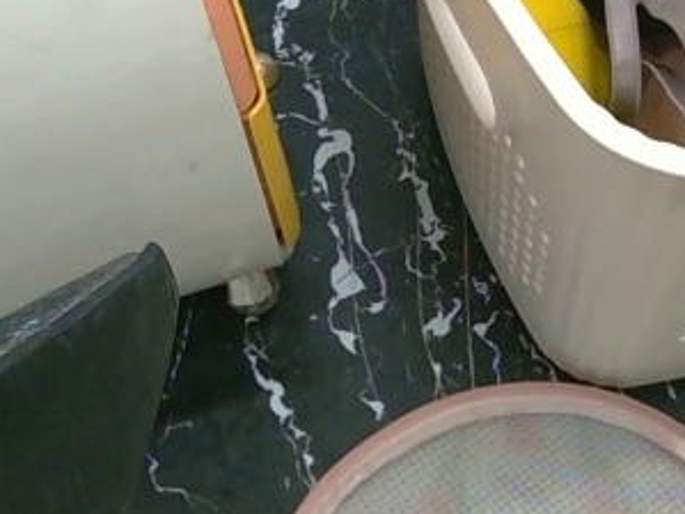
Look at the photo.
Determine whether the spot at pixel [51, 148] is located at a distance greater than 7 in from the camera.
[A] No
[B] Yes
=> B
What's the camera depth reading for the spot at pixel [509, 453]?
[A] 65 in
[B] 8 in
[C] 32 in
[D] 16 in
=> D
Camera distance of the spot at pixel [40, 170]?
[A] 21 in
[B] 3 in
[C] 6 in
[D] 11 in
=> D
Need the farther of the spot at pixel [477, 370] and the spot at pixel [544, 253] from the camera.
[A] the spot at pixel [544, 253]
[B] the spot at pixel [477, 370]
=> B
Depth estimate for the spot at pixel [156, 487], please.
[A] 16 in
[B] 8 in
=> A
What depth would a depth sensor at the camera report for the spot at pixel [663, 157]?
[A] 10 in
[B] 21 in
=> A
